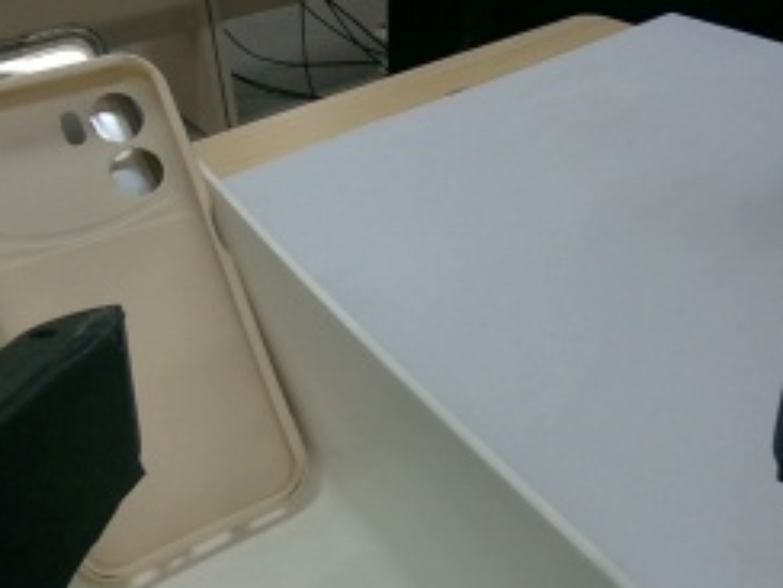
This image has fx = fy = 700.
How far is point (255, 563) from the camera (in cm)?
23.4
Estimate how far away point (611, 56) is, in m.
0.585
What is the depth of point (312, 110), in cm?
55.2
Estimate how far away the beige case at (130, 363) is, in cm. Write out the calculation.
True size ~ 17.1 cm
Edge pixels: (24, 79), (199, 549)
Size in pixels = sqrt((199 - 24)**2 + (549 - 79)**2) = 502 px
Distance from the camera = focal length * true size / size in pixels = 700 * 17.1 / 502 = 23.8 cm
